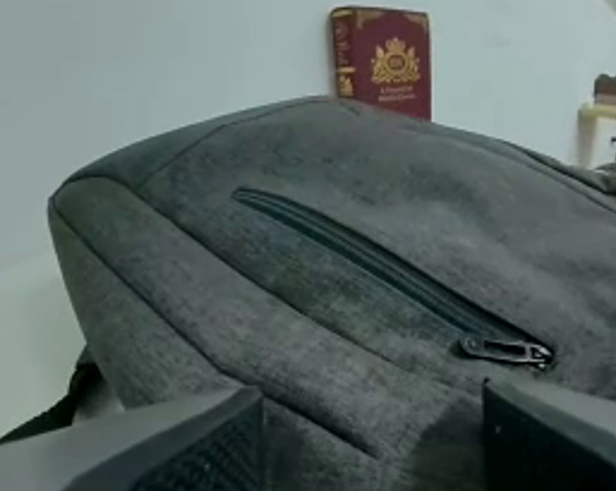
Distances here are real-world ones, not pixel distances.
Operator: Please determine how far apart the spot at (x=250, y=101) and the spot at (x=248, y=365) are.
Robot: I get 40 cm.
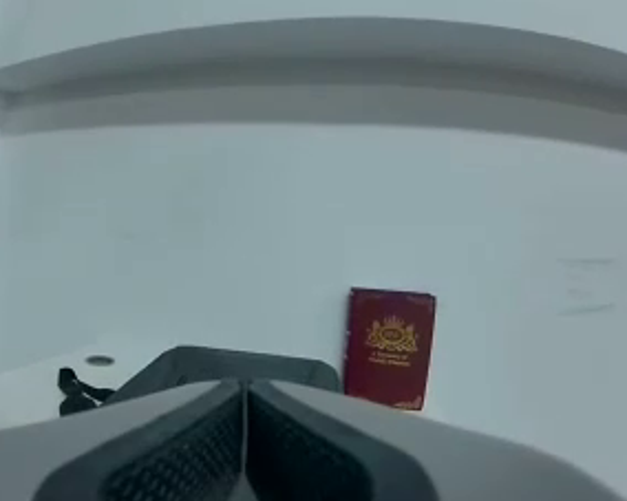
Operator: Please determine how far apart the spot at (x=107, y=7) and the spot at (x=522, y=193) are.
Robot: I get 106 cm.
